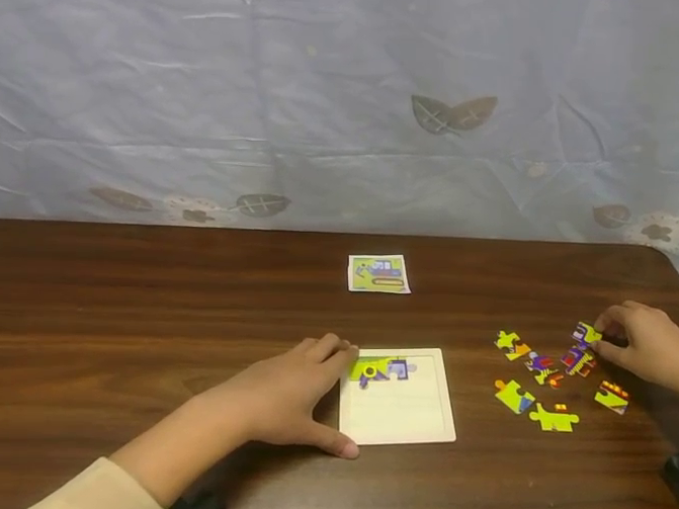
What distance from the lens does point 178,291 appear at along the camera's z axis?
2.003 feet

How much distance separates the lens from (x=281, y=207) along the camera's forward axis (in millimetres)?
629

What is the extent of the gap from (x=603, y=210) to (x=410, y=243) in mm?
266

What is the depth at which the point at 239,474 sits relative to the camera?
43.7cm

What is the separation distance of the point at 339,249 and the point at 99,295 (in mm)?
288

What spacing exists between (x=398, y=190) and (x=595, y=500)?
0.40 meters

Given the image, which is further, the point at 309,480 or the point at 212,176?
the point at 212,176

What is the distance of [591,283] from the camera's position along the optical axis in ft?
2.04

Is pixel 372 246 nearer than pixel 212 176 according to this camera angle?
No

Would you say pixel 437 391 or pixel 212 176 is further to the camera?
pixel 212 176

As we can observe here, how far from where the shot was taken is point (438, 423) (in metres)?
0.47

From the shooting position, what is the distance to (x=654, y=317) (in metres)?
0.47

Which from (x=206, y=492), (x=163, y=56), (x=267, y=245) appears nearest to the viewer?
(x=206, y=492)

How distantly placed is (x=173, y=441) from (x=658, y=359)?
0.42 meters

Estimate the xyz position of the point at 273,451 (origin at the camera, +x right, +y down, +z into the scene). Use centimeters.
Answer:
(-5.6, 19.1, 45.2)

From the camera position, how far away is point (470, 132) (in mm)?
515

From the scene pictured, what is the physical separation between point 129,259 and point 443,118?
43.1 cm

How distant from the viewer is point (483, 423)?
47.4 centimetres

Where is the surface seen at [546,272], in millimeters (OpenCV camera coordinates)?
(279, 27, 630)

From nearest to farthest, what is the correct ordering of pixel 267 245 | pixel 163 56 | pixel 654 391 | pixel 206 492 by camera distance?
pixel 206 492 < pixel 163 56 < pixel 654 391 < pixel 267 245

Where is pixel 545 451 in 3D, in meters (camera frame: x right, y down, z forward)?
(0.195, 0.206, 0.453)

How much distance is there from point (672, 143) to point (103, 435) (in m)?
0.67

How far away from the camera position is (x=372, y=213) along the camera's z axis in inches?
25.49
